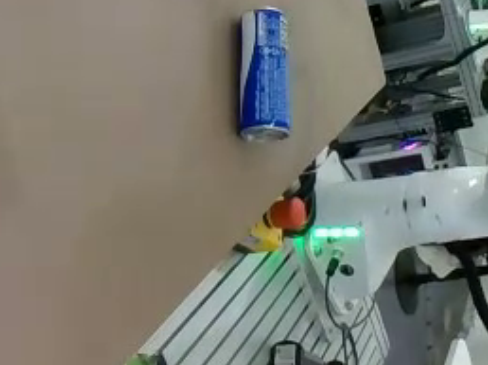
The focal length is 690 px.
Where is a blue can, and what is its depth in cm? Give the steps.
Location: (261, 29)
Edge pixels: (264, 8), (264, 139)
Apparent size = 139 − 8 = 131 px
True size ≈ 13.6 cm
Depth = focal length × true size / apparent size = 690 × 13.6 / 131 = 71.6 cm
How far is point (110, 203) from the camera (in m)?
0.51
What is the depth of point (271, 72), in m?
0.69
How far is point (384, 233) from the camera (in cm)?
100.9
